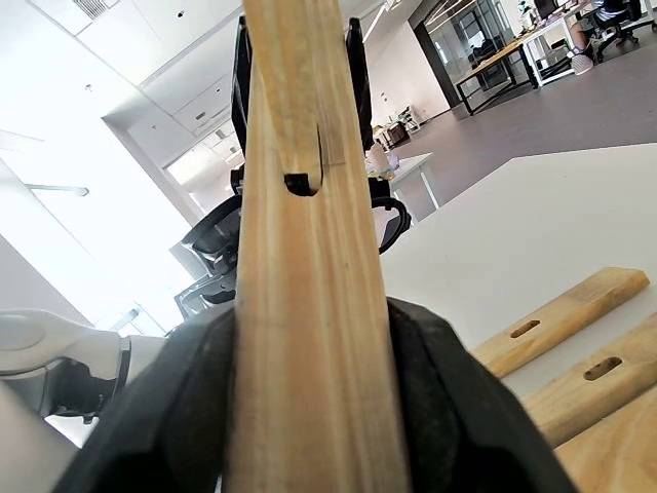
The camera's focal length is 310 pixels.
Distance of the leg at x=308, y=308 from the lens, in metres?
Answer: ~0.078 m
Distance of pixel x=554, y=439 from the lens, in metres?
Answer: ~0.207 m
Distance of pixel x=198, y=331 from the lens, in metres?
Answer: ~0.072 m
